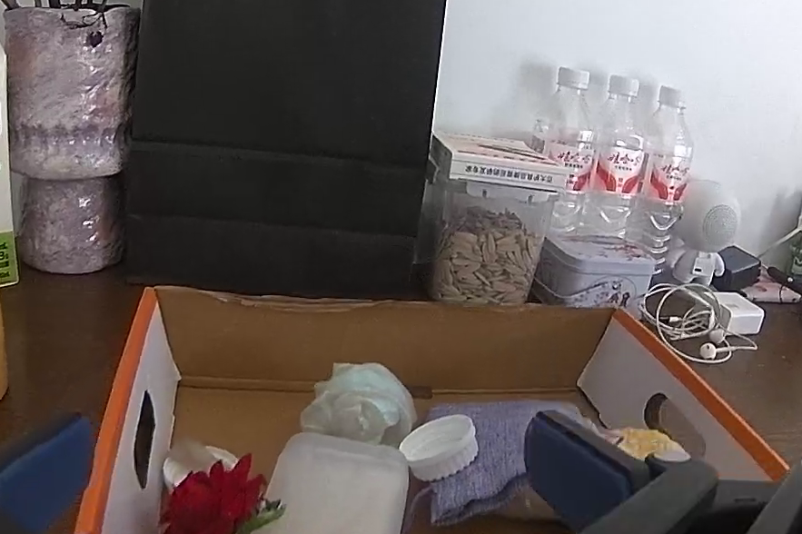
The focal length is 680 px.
If the arm must approach the white lid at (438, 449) from the side without crossing over the red flower at (205, 510) in the image, should it come from the left or right? Answer: right
In a Ken Burns effect going from the red flower at (205, 510) to the white lid, does the view drift right or left? Answer: right
